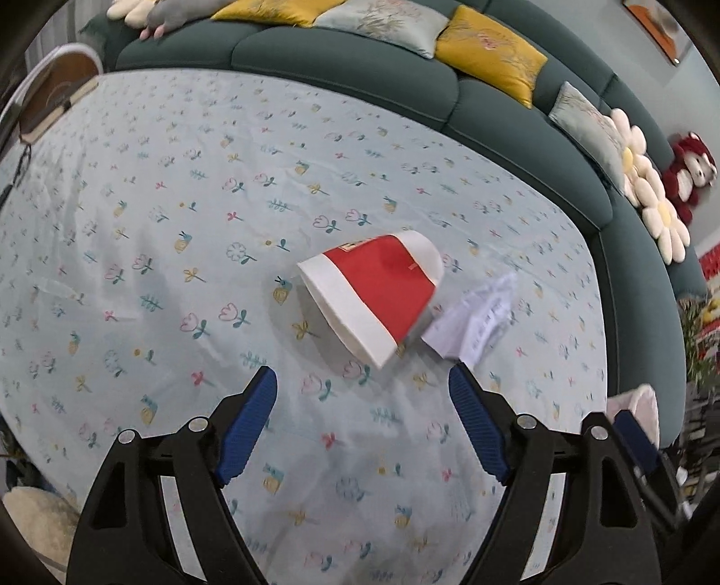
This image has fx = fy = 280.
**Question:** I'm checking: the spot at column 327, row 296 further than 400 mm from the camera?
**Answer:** No.

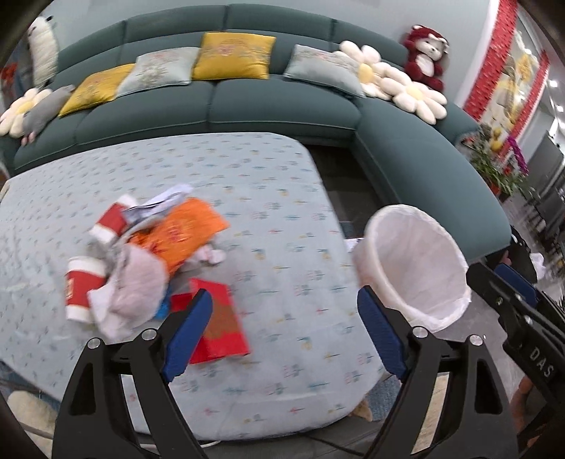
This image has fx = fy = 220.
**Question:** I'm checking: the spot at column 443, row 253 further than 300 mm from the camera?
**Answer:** Yes.

